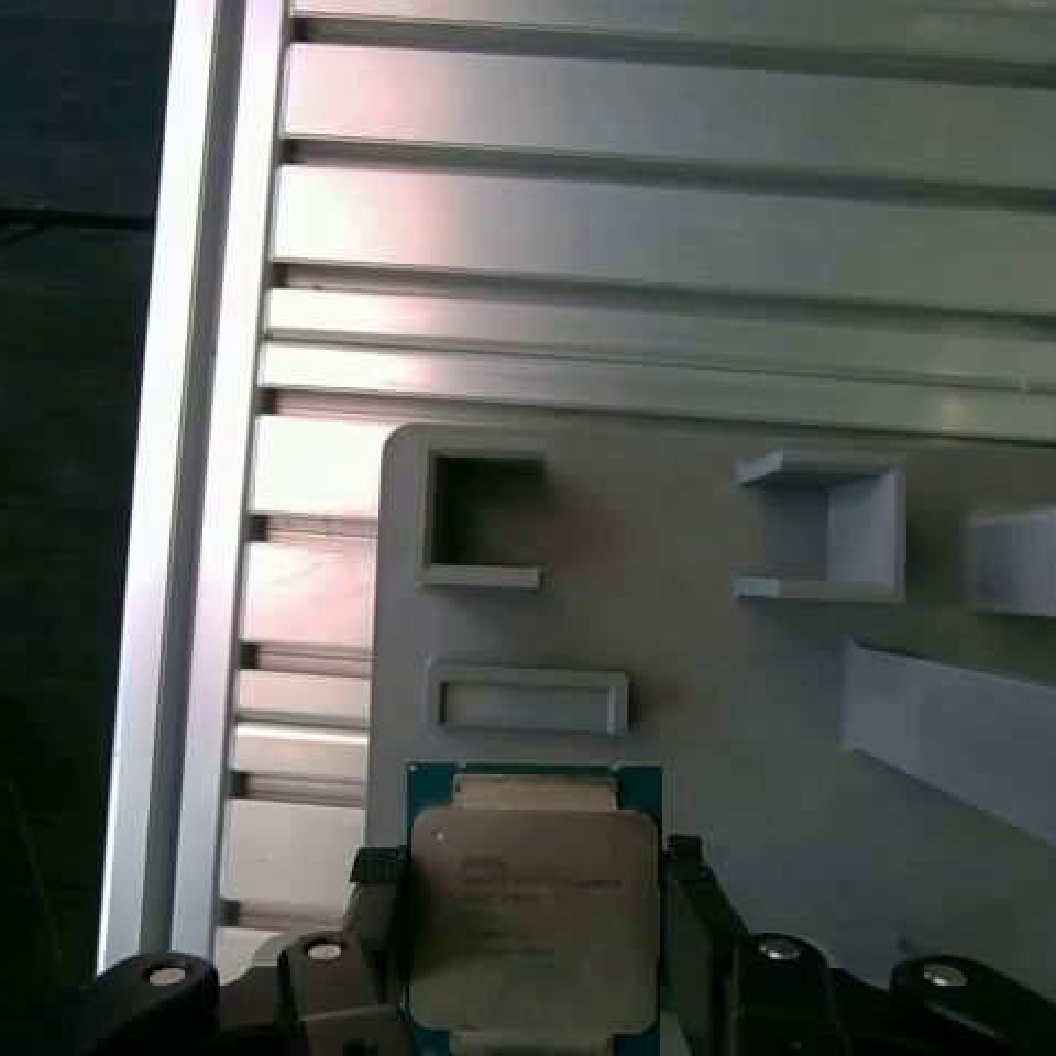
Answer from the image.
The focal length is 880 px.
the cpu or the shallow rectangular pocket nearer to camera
the cpu

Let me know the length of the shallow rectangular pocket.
0.057 m

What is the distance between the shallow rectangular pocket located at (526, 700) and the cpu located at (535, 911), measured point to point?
0.104 m

